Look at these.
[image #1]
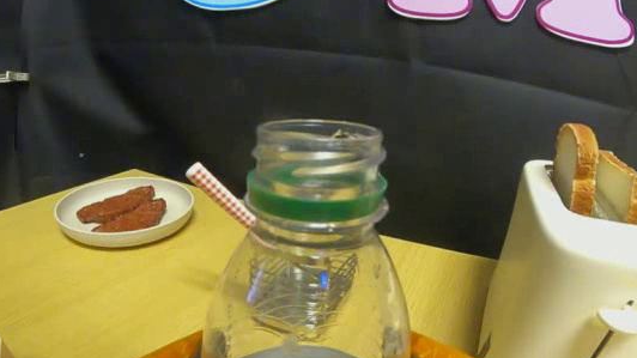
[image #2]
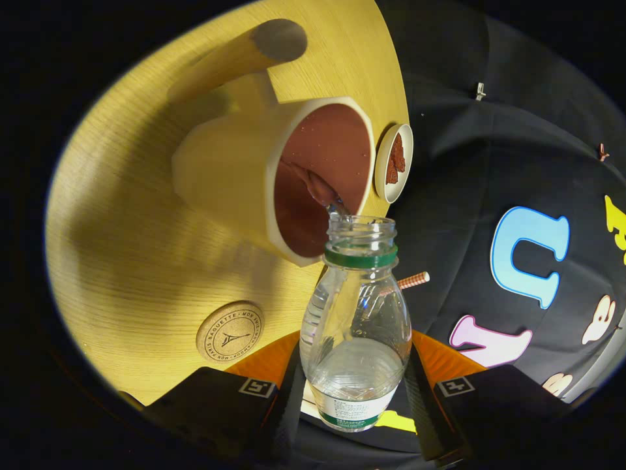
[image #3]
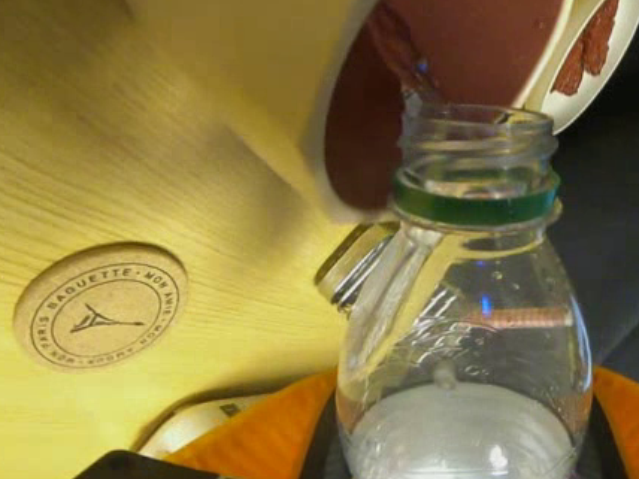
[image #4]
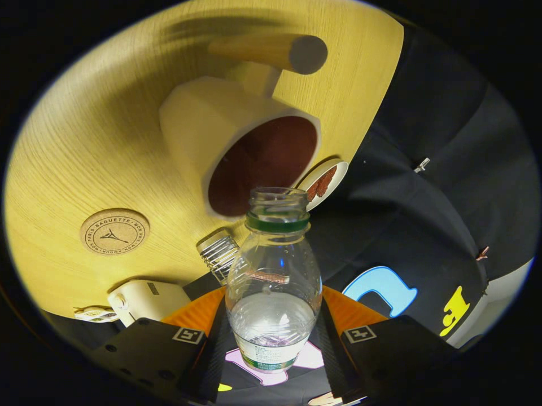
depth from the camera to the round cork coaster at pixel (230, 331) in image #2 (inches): 8.0
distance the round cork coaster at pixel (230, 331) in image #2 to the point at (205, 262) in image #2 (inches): 3.8
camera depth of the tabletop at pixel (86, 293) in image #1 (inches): 12.8
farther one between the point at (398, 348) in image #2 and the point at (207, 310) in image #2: point at (207, 310) in image #2
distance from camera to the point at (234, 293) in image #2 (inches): 8.3
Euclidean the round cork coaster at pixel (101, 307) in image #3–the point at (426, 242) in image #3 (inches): 7.7
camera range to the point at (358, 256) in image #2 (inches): 3.4
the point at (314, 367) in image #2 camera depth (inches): 3.6
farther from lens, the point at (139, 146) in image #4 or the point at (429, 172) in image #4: point at (429, 172) in image #4
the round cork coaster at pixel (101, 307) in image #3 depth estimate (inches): 9.1
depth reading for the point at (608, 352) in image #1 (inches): 6.3
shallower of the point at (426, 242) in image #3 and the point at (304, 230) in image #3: point at (426, 242) in image #3
